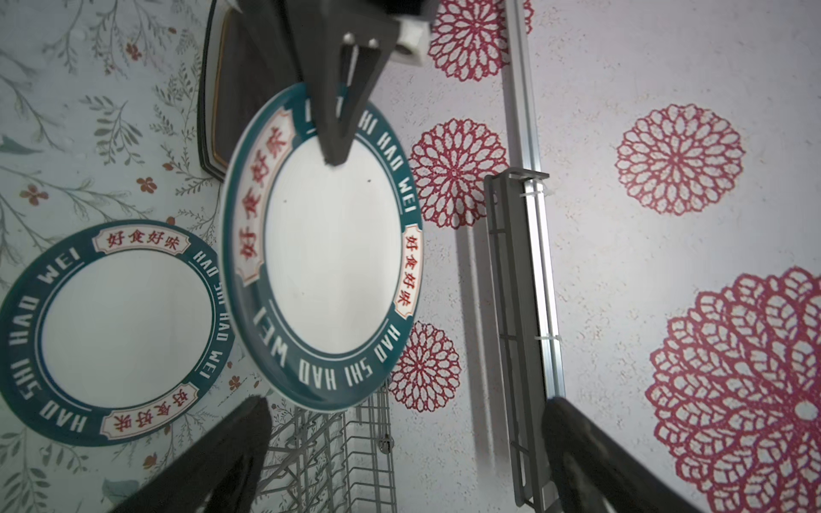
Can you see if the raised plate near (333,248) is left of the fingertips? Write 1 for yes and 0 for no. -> 1
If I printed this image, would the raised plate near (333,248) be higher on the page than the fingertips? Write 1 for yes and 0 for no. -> 1
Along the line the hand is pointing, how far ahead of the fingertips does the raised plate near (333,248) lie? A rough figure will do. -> ~11 cm
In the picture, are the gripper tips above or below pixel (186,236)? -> below
